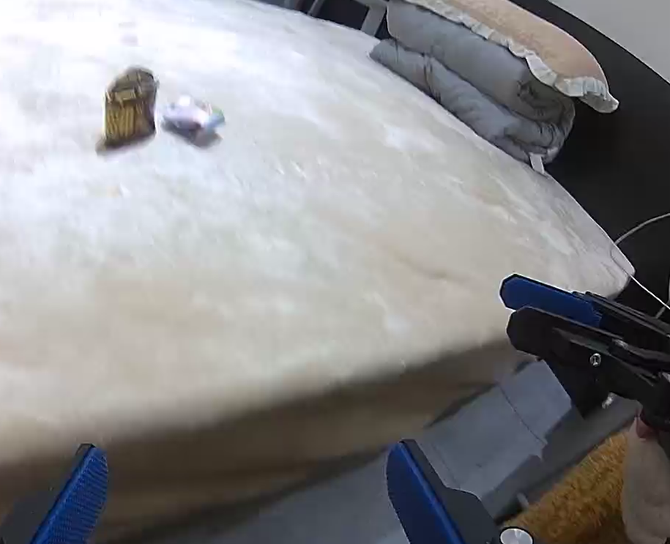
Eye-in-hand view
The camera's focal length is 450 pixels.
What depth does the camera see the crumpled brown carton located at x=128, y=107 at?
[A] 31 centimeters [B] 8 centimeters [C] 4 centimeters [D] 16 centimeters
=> [A] 31 centimeters
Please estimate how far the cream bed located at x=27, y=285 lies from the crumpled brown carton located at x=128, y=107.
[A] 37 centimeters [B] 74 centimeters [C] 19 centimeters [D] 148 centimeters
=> [C] 19 centimeters
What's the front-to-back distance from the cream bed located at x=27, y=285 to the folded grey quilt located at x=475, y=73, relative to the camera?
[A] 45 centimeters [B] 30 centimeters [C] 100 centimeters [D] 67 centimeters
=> [C] 100 centimeters
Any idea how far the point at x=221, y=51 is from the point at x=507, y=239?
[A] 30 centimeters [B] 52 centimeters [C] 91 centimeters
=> [B] 52 centimeters
